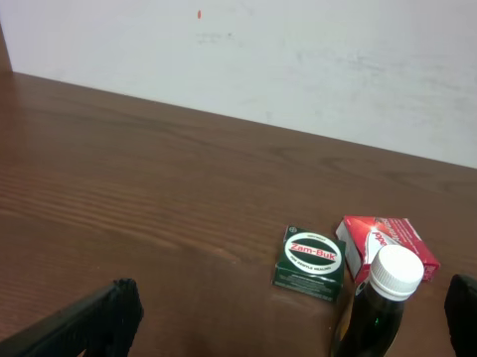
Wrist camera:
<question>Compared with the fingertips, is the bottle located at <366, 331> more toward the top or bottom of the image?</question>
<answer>The bottle located at <366, 331> is closer to the bottom edge than the fingertips.</answer>
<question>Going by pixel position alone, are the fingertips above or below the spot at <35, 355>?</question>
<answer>The fingertips appear above the spot at <35, 355> in the picture.</answer>
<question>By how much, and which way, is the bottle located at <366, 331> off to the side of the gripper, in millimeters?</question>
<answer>With respect to the gripper tips, the lateral displacement of the bottle is 53 mm right.</answer>
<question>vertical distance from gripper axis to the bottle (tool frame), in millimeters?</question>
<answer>In the tool frame, the bottle's up/down displacement from the approach line is 106 mm down.</answer>
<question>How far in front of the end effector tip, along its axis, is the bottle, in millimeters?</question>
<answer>The along-axis distance from the fingertips to the bottle works out to 72 mm.</answer>
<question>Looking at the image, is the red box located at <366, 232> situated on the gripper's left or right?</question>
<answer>The lateral correction needed for the red box located at <366, 232> is to the right.</answer>
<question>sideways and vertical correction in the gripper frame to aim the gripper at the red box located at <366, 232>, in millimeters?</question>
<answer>Aligning the claw with the red box located at <366, 232> in the tool frame takes 84 mm right and 125 mm down.</answer>
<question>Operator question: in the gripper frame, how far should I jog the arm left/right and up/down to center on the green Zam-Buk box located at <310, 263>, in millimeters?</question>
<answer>To line the gripper up with the green Zam-Buk box located at <310, 263> in its own frame, it should move 24 mm right and 128 mm down.</answer>
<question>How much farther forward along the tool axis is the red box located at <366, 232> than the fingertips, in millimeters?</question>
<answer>The axial distance from the jaws to the red box located at <366, 232> is 206 mm.</answer>
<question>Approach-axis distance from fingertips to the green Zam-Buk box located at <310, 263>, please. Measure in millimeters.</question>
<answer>Ignoring sideways offset, the green Zam-Buk box located at <310, 263> is ahead of the fingertips along the gripper's axis by 162 mm.</answer>
